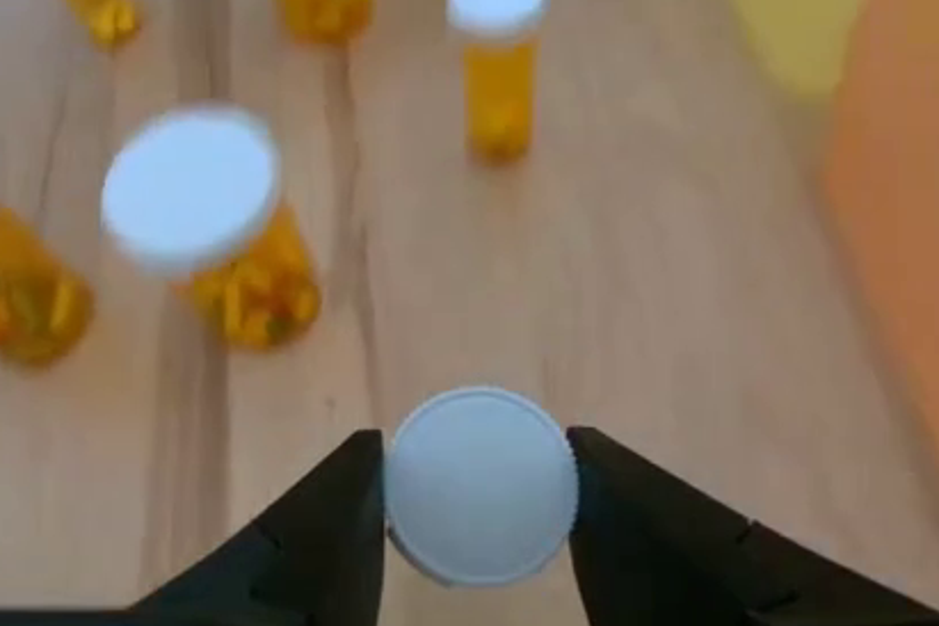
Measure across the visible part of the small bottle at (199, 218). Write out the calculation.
Real size: about 7.3 cm
Opposite edges: (168, 115), (239, 345)
Size in pixels = sqrt((239 - 168)^2 + (345 - 115)^2) = 241 px
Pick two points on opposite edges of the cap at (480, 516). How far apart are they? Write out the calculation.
Real size: about 2.6 cm
Opposite edges: (480, 387), (480, 586)
Size in pixels = 586 - 387 = 199 px
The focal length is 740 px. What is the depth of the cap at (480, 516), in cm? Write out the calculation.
Distance = focal length * real size / size in pixels = 740 * 2.6 / 199 = 9.7 cm
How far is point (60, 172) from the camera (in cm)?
28.1
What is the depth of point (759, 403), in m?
0.208
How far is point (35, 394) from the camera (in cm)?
24.2
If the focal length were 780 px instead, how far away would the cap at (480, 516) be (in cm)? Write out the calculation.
Distance = focal length * real size / size in pixels = 780 * 2.6 / 199 = 10.2 cm
